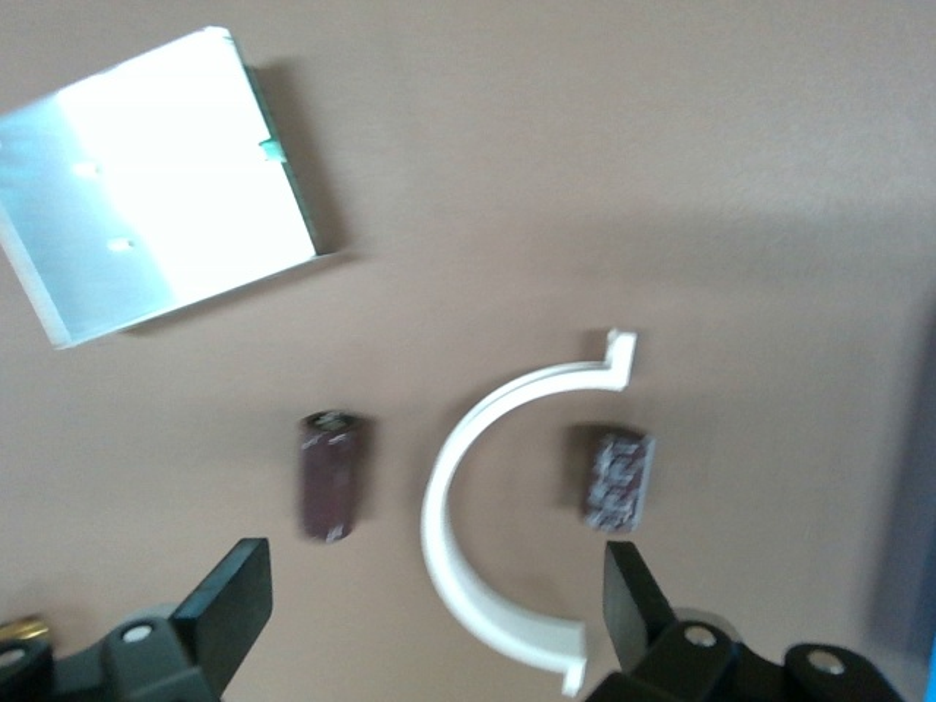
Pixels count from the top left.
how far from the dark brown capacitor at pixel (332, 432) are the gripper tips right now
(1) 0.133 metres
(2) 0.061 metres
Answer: (1) 0.133 metres
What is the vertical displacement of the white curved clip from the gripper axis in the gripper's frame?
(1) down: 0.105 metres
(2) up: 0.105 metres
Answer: (1) down: 0.105 metres
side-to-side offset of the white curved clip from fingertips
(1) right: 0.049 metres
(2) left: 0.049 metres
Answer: (1) right: 0.049 metres
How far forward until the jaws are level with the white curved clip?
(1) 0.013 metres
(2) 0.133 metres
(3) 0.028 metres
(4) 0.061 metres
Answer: (2) 0.133 metres
